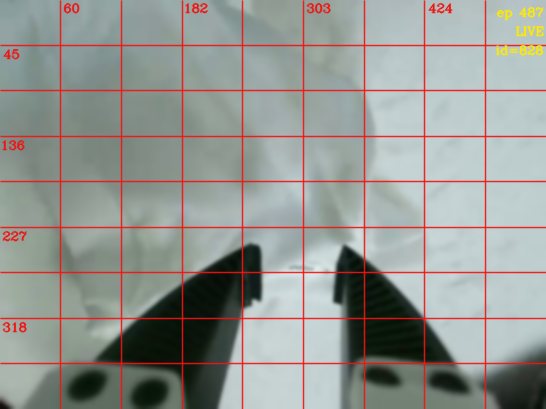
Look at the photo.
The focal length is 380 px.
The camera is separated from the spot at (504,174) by 7.6in.
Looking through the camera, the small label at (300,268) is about 8.3in away.
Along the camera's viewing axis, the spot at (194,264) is 8.2in out.
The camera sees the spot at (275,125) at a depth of 7.2in.
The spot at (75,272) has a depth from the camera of 8.2in.
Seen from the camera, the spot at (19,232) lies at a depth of 7.9in.
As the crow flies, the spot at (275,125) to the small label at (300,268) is 3.1in.
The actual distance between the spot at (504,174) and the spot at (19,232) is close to 9.9in.
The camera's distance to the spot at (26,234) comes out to 7.9in.
